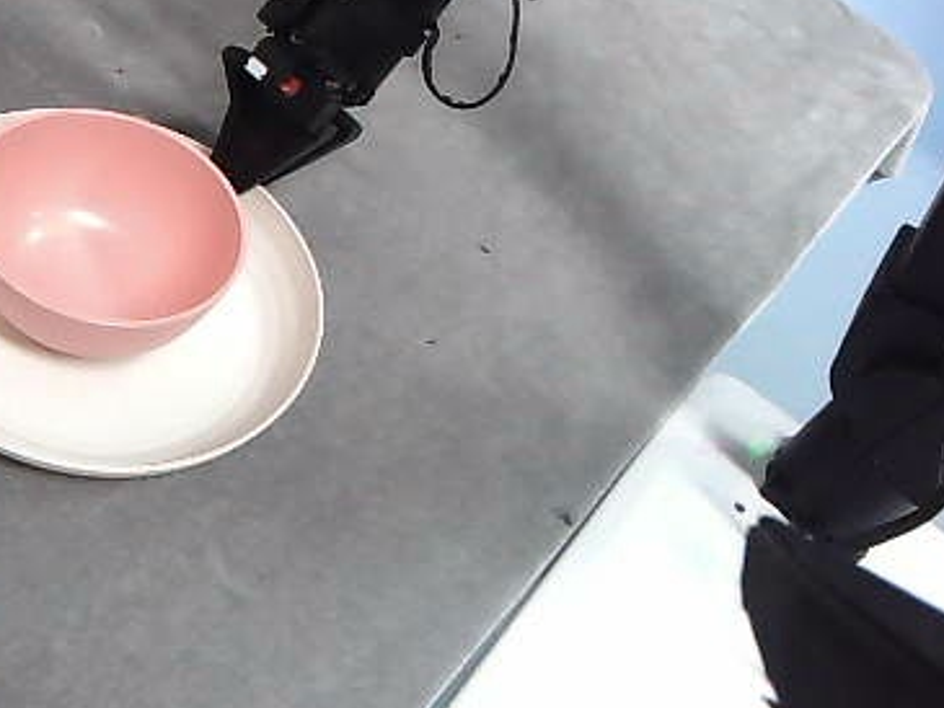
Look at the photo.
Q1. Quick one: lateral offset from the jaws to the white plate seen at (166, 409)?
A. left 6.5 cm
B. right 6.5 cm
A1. A

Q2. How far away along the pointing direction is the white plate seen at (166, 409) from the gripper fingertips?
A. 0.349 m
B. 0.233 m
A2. A

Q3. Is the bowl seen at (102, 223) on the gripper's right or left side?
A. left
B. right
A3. A

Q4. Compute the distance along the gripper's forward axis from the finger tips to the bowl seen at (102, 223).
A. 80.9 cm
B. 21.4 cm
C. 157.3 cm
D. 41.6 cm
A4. D

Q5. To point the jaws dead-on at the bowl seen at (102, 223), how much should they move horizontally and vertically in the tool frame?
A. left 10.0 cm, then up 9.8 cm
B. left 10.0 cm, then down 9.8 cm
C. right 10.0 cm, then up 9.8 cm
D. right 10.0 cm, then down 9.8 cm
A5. B

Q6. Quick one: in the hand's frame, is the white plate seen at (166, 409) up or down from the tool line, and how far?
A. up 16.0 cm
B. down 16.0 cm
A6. B

